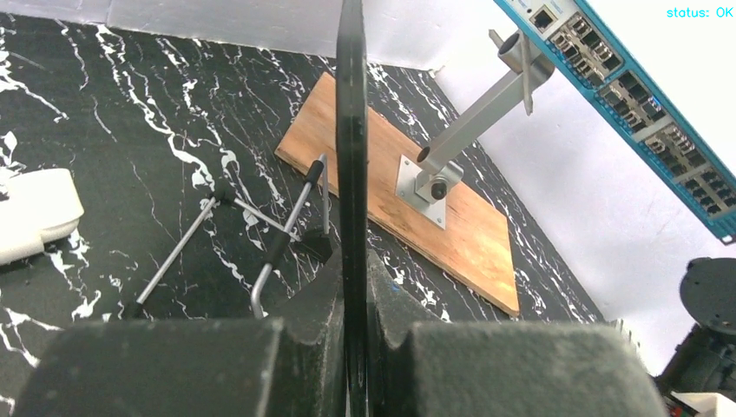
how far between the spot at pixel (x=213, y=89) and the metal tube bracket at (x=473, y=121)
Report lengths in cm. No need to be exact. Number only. 32
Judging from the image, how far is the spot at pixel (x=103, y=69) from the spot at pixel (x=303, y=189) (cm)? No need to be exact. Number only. 23
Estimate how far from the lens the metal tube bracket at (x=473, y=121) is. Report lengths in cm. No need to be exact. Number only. 48
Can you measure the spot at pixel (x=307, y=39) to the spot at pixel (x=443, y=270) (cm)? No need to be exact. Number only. 41
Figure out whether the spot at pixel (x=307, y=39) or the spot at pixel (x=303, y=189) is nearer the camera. spot at pixel (x=303, y=189)
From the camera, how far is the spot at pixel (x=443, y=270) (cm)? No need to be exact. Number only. 54
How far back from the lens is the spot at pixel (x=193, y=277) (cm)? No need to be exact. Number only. 31
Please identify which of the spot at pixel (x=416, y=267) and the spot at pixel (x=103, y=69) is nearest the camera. spot at pixel (x=103, y=69)
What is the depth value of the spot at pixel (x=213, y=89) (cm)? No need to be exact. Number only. 44
